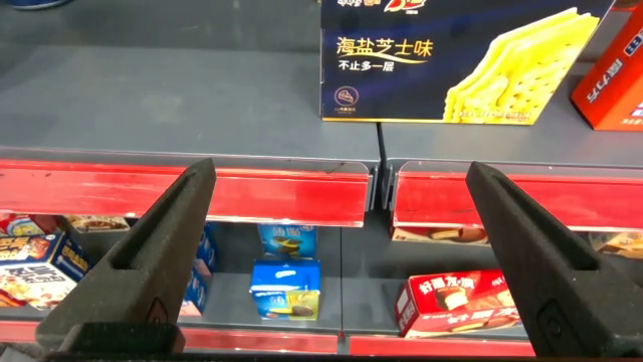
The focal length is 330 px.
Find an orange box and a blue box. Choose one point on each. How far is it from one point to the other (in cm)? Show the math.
Orange box: pixel (613, 69), depth: about 22.8 cm
Blue box: pixel (441, 60), depth: about 21.0 cm
Offset across the image: about 12.6 cm
Depth offset = 22.8 - 21.0 = 1.8 cm
Total distance = sqrt(offset across the image^2 + depth offset^2) = sqrt(12.6^2 + 1.8^2) = 12.7 cm
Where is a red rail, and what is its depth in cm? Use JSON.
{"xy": [281, 186], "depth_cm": 22.5}
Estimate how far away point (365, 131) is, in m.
0.244
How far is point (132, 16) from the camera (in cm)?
35.2
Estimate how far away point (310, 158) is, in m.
0.227
